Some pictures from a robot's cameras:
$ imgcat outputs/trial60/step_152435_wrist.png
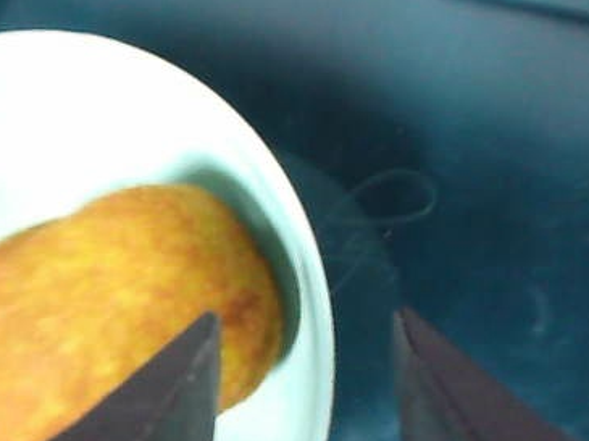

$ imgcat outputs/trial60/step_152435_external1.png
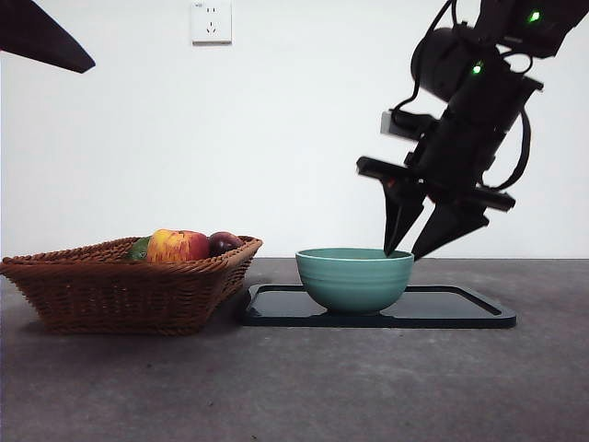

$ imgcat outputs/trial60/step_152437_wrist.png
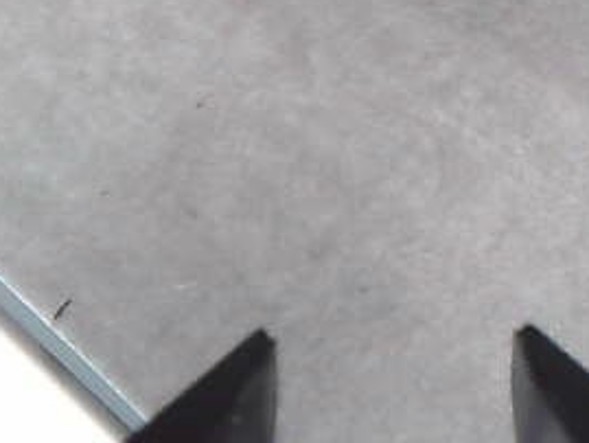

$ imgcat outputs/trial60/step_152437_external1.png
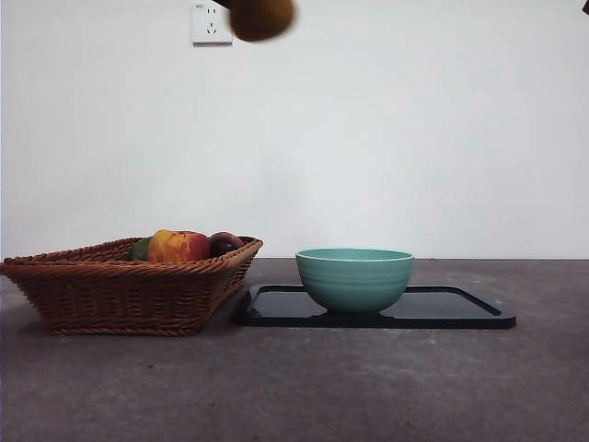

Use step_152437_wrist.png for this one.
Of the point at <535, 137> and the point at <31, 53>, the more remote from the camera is the point at <31, 53>.
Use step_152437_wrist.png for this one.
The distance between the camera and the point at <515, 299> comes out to three hundred sixteen millimetres.
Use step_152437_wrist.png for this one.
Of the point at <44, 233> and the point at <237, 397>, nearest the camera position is the point at <237, 397>.
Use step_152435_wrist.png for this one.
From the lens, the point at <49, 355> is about one hundred forty millimetres away.
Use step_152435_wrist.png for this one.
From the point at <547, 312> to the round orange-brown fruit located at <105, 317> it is ninety-eight millimetres.
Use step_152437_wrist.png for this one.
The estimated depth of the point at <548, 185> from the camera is three hundred twenty-two millimetres.
